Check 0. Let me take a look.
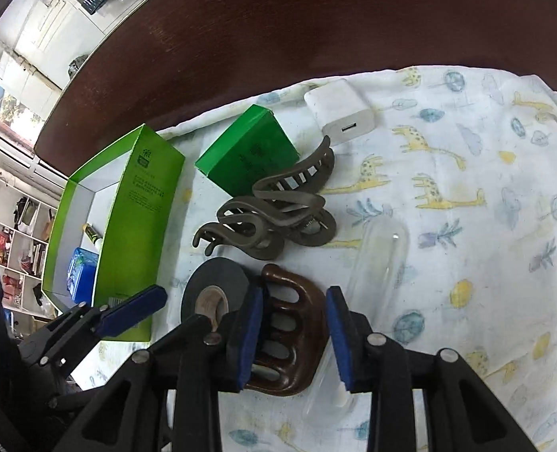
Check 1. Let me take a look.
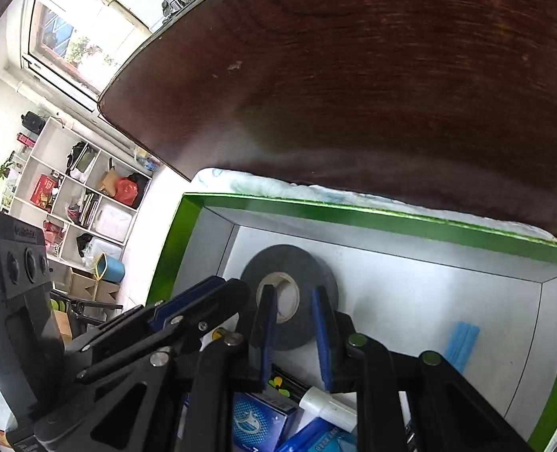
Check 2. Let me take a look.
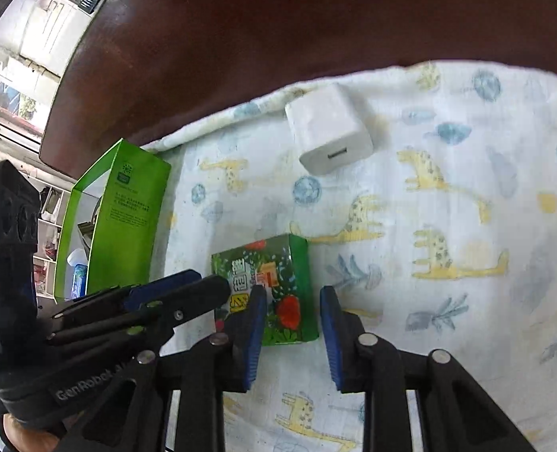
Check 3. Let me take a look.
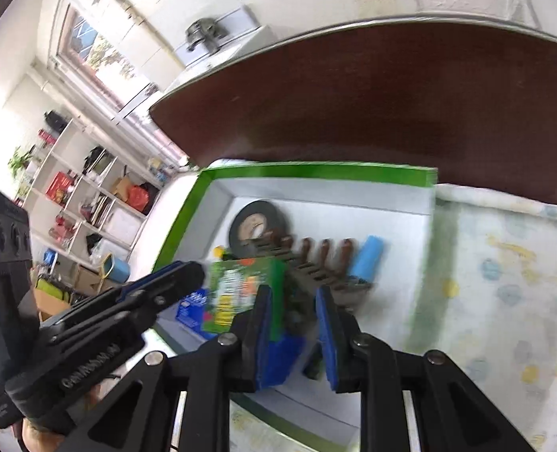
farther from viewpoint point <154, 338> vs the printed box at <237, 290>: point <154, 338>
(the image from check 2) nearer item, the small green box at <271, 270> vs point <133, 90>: the small green box at <271, 270>
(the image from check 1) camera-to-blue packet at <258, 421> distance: 12.1 cm
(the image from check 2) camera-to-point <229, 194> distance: 16.8 cm
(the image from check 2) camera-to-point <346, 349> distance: 7.2 cm
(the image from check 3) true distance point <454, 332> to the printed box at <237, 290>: 15.6 cm
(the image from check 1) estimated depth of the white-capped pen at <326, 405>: 11.2 cm
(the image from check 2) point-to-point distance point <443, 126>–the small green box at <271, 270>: 12.2 cm
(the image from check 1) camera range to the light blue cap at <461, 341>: 9.1 cm
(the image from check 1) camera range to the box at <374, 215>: 9.5 cm
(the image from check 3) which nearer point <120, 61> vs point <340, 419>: point <340, 419>
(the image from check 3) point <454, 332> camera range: 12.7 cm
